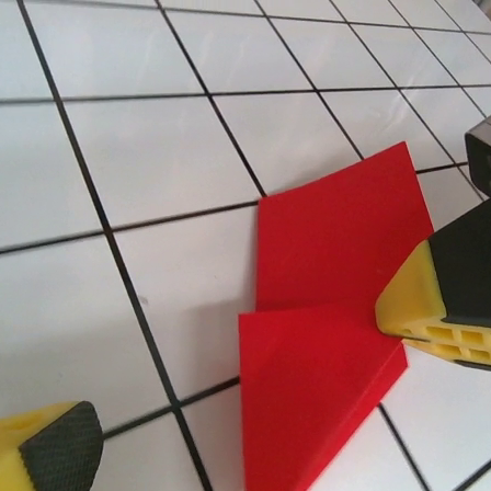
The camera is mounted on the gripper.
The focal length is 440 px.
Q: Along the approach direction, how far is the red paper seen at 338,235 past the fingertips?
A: The red paper seen at 338,235 is 165 millimeters ahead.
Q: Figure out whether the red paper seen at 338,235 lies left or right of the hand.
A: right
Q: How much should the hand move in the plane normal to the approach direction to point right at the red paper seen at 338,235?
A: It's 19 millimeters to the right and 24 millimeters down in the gripper's frame.
